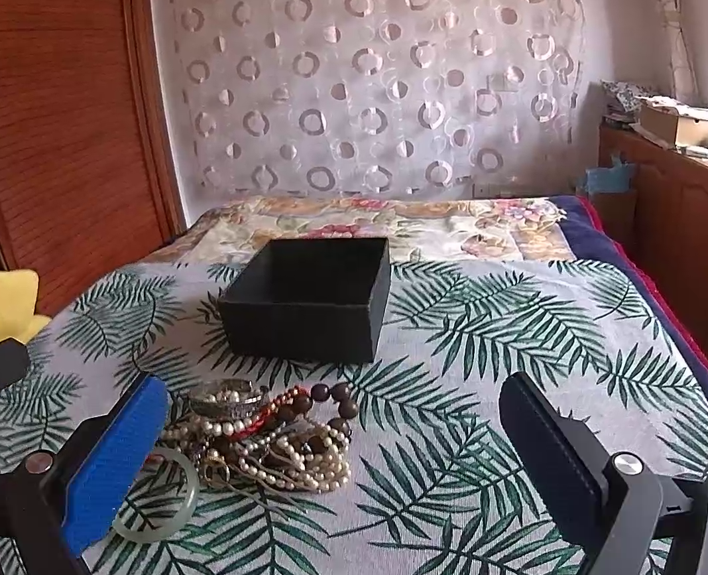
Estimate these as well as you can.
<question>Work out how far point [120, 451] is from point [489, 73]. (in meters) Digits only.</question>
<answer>2.178</answer>
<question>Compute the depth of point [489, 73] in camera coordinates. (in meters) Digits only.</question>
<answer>1.790</answer>
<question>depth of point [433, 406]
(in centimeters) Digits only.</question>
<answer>27.7</answer>
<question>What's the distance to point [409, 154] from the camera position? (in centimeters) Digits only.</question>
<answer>207.7</answer>
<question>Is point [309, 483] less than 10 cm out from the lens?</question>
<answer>no</answer>
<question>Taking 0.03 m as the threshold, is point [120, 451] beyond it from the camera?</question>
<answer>yes</answer>
